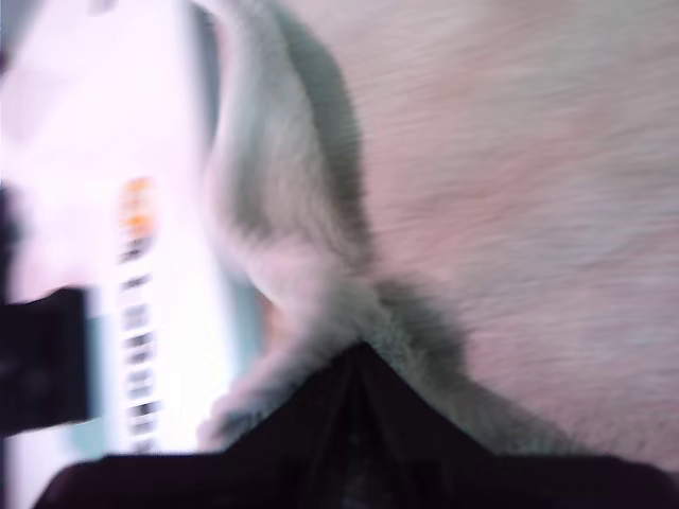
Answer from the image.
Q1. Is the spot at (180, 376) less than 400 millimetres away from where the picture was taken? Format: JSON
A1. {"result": true}

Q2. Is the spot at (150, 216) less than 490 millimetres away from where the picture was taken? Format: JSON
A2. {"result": true}

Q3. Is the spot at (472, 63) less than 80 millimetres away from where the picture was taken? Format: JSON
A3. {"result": false}

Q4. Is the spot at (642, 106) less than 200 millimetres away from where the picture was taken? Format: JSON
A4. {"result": true}

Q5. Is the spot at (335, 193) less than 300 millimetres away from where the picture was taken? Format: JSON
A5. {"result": true}

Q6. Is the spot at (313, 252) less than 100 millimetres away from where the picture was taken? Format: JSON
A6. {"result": false}

